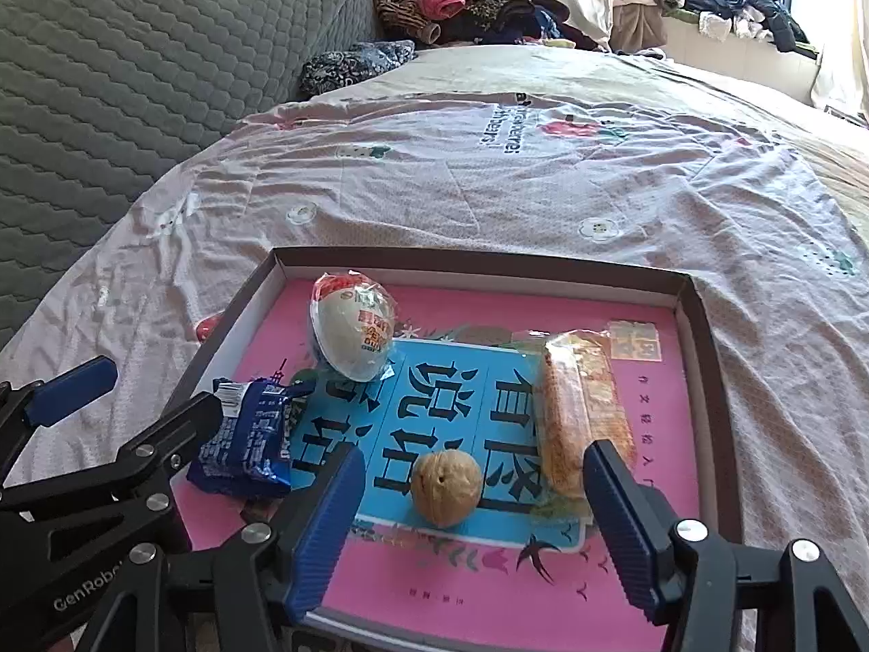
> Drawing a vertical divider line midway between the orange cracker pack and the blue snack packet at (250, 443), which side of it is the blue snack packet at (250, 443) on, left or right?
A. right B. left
B
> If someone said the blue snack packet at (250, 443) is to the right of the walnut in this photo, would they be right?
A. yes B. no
B
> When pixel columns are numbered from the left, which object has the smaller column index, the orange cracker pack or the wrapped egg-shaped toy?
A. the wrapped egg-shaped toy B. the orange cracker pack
A
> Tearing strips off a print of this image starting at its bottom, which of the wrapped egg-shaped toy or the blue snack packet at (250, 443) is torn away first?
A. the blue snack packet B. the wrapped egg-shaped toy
A
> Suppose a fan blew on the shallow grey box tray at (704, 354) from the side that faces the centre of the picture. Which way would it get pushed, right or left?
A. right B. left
A
